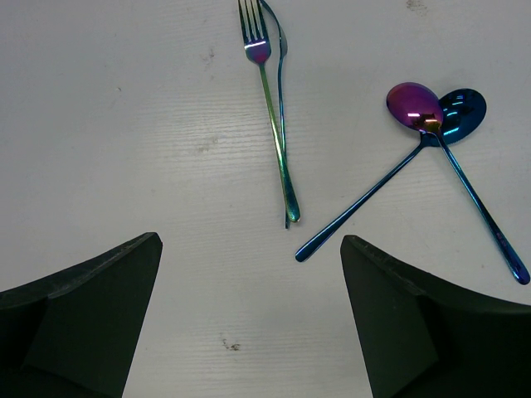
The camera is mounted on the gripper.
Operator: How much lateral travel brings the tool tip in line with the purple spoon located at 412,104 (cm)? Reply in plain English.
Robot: 13.4 centimetres right, more or less.
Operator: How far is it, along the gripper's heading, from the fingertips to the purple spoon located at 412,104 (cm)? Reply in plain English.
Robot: The purple spoon located at 412,104 is 16.1 centimetres ahead.
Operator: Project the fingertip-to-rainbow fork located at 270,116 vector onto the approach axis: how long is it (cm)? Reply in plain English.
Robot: 17.2 centimetres or so.
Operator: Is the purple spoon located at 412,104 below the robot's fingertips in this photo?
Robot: No.
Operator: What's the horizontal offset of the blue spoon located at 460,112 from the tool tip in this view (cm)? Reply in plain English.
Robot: Best guess: 17.0 centimetres right.
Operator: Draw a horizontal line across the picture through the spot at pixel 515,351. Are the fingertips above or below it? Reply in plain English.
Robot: The fingertips appear above the spot at pixel 515,351 in the picture.
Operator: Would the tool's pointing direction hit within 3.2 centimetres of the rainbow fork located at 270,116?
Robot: No
